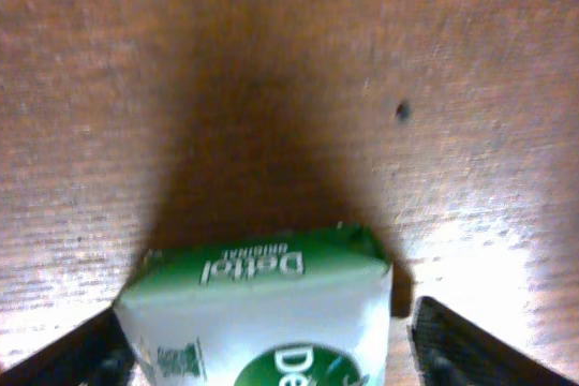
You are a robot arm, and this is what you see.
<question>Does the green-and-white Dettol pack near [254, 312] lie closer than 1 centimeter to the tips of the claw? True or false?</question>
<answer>False.</answer>
